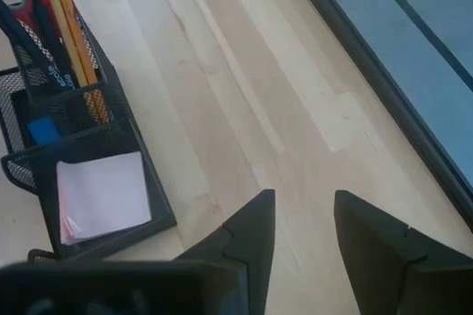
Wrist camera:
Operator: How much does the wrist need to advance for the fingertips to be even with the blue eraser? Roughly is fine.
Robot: Around 17 cm forward.
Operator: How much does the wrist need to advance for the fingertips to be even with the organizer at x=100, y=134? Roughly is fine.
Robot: Around 16 cm forward.
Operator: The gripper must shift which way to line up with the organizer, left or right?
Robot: Left!
